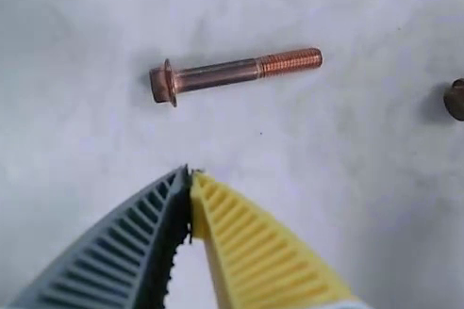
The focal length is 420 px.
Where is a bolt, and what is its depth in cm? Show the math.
Pixel: (234, 71)
Edge pixels: (151, 84), (294, 72)
Apparent size = √((294 - 151)² + (84 - 72)²) = 144 px
Physical size ≈ 6.2 cm
Depth = focal length · physical size / apparent size = 420 · 6.2 / 144 = 18.1 cm
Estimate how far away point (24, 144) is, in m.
0.20
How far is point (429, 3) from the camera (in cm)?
18.8
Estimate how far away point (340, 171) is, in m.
0.20
